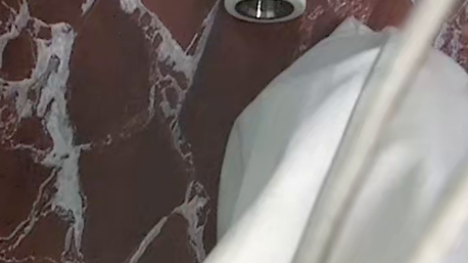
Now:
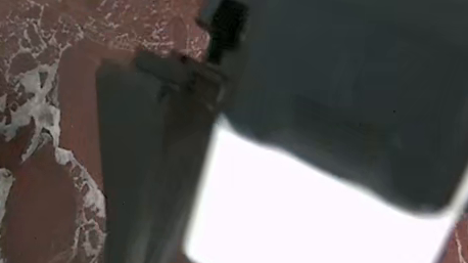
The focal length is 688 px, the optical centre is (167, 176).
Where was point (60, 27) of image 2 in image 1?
out of view
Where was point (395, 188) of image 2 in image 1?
moved
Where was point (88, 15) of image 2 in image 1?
out of view
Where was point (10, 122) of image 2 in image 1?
out of view
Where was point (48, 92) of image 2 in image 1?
out of view
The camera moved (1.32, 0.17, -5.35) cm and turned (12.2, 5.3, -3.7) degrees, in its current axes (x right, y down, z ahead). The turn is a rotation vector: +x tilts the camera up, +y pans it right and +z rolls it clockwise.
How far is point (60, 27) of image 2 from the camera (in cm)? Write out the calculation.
Match in image 1: out of view, so can't triangulate
Depth by eye ≈ 44.7 cm
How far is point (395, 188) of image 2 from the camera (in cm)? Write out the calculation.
Match in image 1: it moved, so can't triangulate
Depth by eye ≈ 8.4 cm
